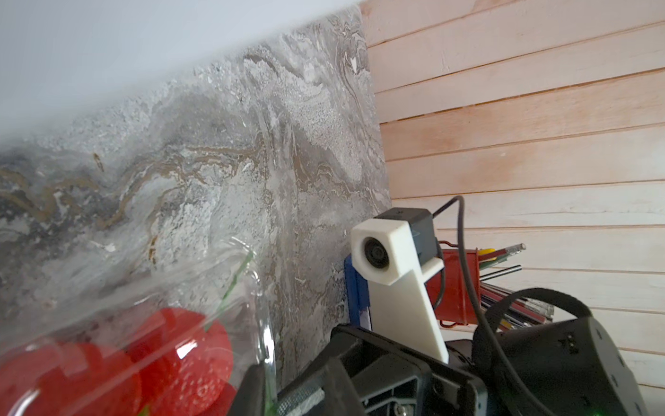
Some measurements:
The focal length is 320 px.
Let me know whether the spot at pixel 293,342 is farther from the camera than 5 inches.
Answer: yes
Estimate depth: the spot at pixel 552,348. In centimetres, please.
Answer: 18.7 centimetres
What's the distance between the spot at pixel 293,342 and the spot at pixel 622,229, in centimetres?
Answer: 53.4 centimetres
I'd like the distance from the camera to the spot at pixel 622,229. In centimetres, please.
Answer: 51.8 centimetres
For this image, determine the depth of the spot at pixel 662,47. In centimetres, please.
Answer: 41.7 centimetres
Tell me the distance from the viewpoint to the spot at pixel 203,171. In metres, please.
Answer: 0.158 metres
